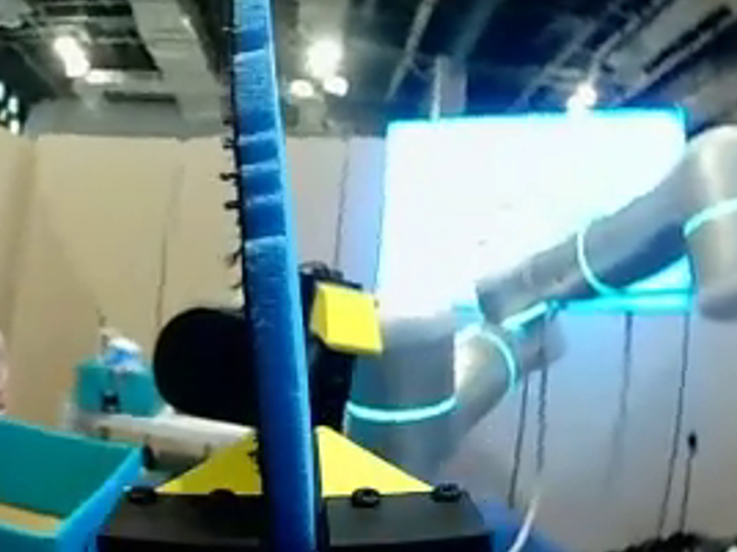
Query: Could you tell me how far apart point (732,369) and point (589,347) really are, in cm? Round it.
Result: 80 cm
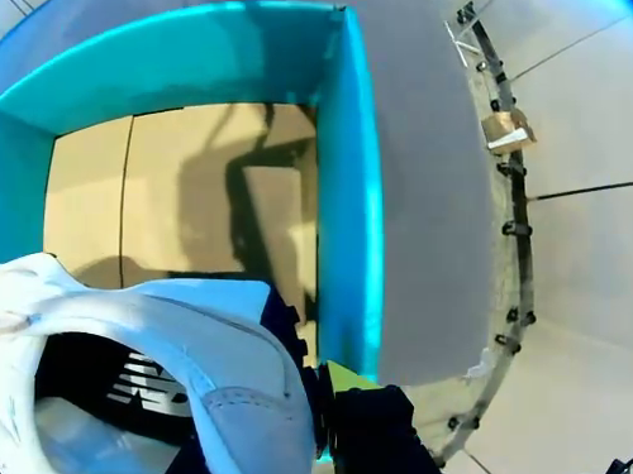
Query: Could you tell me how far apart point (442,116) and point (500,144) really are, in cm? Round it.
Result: 120 cm
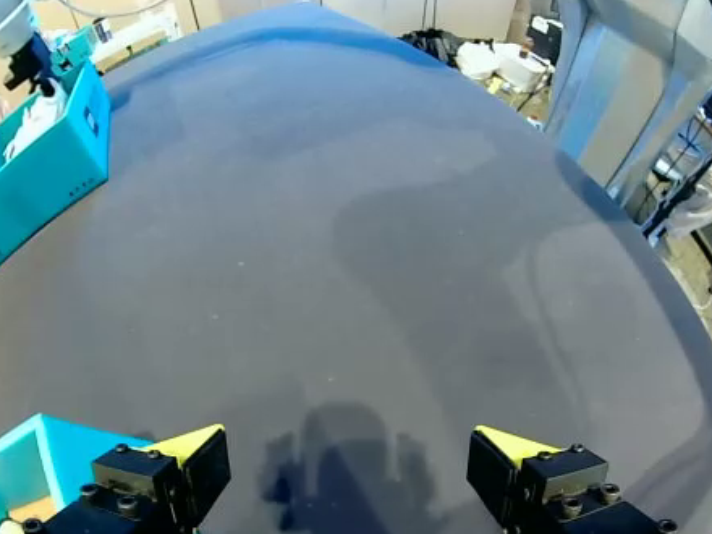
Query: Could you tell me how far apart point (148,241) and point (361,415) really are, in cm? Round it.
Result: 31 cm
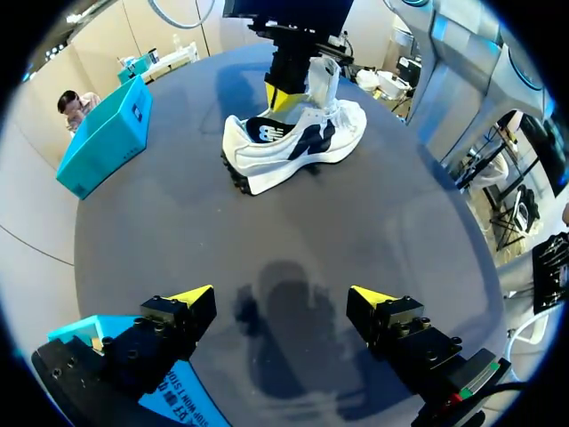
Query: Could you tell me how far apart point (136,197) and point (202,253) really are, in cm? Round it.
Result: 22 cm
